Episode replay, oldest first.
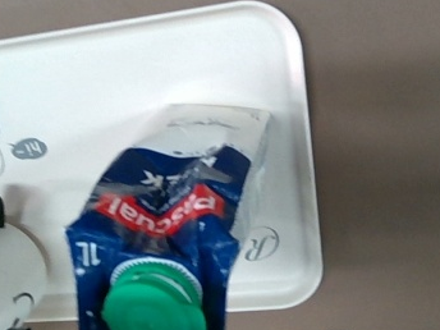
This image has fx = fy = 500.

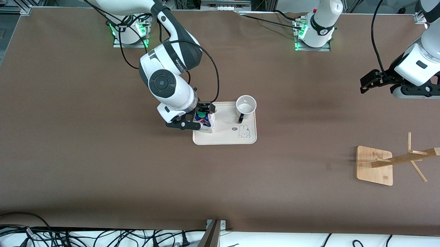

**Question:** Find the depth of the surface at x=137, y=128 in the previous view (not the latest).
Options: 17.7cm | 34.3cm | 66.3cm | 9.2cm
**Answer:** 34.3cm

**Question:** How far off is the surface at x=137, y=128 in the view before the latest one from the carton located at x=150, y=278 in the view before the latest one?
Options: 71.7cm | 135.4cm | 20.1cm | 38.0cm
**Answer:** 20.1cm

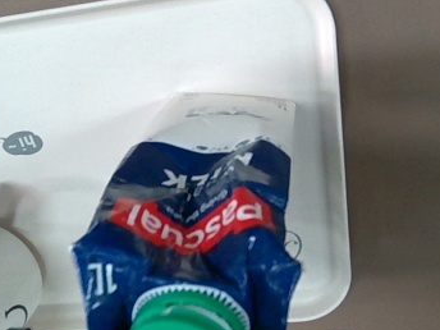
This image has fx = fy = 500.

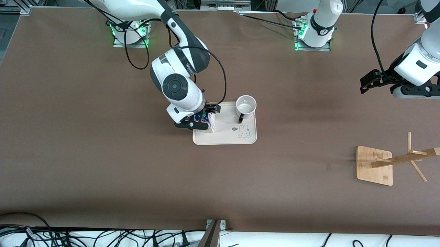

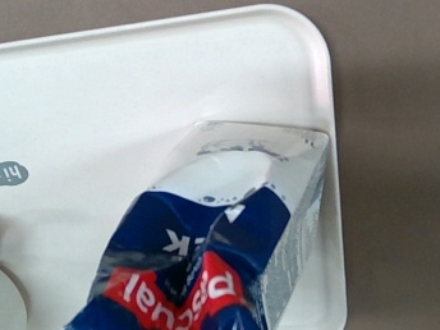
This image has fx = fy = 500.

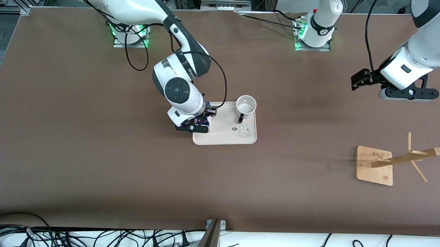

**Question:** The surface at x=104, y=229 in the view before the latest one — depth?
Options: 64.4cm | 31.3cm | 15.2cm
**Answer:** 31.3cm

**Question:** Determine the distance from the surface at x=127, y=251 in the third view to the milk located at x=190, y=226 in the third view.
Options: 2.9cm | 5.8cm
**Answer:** 2.9cm

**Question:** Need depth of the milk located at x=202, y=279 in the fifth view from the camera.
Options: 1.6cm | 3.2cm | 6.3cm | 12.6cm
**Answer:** 12.6cm

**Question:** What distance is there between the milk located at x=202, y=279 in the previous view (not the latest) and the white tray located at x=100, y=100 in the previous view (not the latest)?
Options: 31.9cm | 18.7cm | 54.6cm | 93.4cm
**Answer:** 18.7cm

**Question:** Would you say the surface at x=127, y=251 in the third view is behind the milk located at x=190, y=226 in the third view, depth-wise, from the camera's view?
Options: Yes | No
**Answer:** No

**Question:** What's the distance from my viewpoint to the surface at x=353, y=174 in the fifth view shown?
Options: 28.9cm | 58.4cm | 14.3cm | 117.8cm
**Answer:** 28.9cm

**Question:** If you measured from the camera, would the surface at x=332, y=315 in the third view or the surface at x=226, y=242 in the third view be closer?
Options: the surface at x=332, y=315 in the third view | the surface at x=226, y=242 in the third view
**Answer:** the surface at x=226, y=242 in the third view

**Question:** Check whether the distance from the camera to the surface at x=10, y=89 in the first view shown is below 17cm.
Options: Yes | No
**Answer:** No

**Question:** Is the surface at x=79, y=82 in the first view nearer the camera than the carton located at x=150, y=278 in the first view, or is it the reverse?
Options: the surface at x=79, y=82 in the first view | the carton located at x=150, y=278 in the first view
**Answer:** the carton located at x=150, y=278 in the first view

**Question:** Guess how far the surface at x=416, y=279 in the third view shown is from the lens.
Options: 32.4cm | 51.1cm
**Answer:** 32.4cm

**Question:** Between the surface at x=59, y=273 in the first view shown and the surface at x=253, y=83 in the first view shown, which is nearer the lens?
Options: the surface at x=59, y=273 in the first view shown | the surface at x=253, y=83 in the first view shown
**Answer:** the surface at x=253, y=83 in the first view shown

